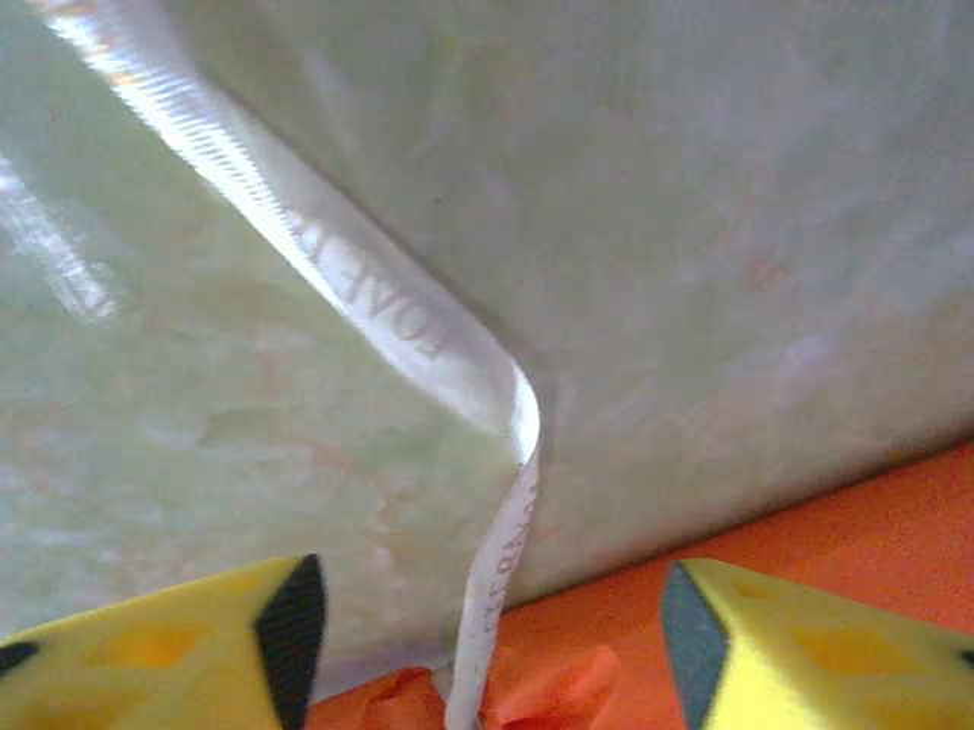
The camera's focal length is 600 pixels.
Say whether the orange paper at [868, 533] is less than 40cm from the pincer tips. yes
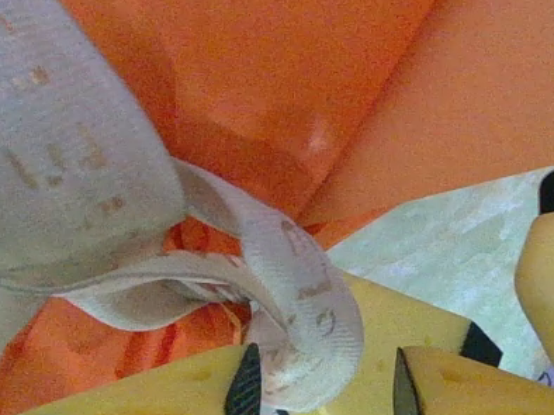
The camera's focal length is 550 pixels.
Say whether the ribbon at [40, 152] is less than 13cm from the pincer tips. yes
